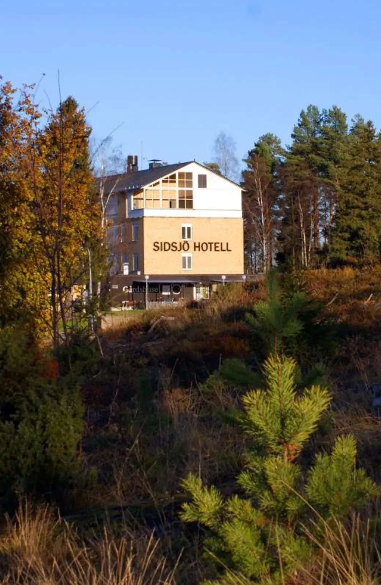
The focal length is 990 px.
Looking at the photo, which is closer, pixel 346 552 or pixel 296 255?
pixel 346 552

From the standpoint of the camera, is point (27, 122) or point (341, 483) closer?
point (341, 483)

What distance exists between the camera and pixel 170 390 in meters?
11.6

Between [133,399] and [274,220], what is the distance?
63.6 metres

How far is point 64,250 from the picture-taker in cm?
1740

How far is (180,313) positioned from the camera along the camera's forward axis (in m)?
17.9

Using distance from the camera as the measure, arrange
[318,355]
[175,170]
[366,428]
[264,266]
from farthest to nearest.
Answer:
[175,170] > [264,266] > [318,355] > [366,428]

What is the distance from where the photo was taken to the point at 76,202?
65.2ft

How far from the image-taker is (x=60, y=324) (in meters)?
18.7

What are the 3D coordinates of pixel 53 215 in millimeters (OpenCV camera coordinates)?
(-2197, -1236, 15734)

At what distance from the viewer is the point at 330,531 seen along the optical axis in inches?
159

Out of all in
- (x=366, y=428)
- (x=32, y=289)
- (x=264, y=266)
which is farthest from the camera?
(x=264, y=266)

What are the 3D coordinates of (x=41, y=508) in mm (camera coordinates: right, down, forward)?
(-986, 1419, 6627)

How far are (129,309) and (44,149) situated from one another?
103ft

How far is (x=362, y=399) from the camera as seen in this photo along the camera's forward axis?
865 cm

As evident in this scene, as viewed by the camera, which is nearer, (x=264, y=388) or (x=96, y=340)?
(x=264, y=388)

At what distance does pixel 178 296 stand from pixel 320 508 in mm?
57097

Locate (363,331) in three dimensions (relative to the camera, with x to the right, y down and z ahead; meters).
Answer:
(2.14, 0.47, 12.32)

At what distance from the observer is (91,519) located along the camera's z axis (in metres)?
6.37

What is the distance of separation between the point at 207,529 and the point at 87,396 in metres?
7.51

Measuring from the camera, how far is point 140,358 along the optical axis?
46.1ft

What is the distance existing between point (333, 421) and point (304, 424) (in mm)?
2822

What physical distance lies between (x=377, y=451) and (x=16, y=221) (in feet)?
47.8
